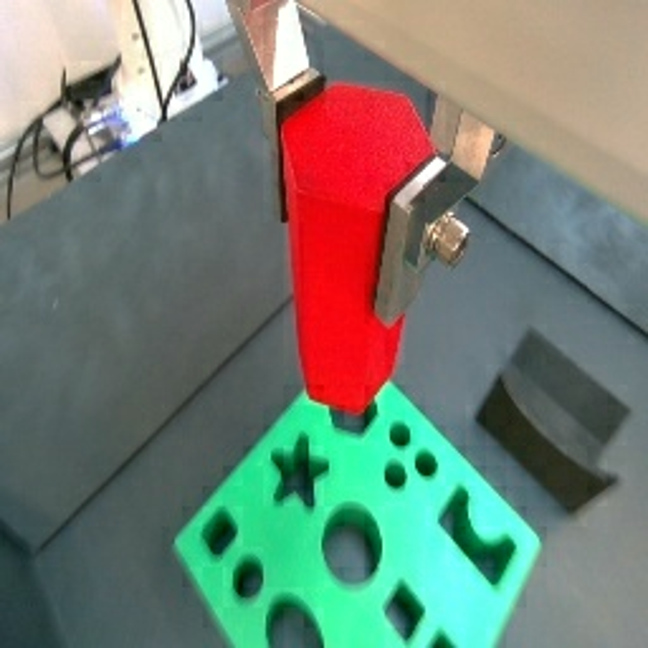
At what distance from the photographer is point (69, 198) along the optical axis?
37.6 centimetres

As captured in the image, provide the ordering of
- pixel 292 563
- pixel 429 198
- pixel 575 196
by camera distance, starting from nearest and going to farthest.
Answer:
pixel 429 198, pixel 292 563, pixel 575 196

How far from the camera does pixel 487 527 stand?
0.349 m

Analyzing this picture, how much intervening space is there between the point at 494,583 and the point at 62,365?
0.427 m

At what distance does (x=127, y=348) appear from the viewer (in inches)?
16.34

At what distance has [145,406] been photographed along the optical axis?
1.403 feet

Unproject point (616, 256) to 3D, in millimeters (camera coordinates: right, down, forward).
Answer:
(431, -75, 564)

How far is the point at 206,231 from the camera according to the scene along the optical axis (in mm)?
456

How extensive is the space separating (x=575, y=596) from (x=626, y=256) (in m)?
0.386

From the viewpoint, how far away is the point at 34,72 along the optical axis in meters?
0.676

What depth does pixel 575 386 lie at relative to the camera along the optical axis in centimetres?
45.3

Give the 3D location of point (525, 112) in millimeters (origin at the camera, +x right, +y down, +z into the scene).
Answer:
(34, -26, 64)

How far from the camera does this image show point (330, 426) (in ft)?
1.287

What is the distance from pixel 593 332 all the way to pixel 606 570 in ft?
0.746

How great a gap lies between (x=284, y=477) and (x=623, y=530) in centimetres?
34.6

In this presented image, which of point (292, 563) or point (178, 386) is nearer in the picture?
point (292, 563)

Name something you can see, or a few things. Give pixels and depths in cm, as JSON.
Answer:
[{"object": "tall bright red faceted peg", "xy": [342, 241], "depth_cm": 12.0}, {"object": "green block", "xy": [353, 545], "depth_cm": 38.2}]

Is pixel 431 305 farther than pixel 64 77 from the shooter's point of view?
No
